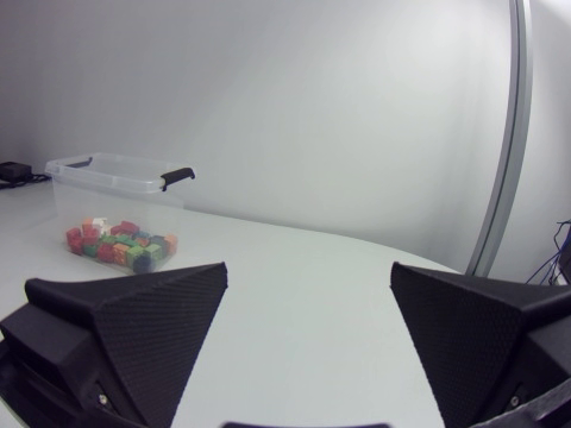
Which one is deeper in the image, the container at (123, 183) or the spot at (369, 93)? the spot at (369, 93)
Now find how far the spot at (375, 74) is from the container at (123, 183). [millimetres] 696 mm
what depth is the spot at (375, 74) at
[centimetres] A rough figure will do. 68 cm
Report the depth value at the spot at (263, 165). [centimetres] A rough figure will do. 77 cm
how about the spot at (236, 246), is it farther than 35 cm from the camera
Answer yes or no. yes
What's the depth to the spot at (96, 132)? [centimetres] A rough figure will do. 76 cm
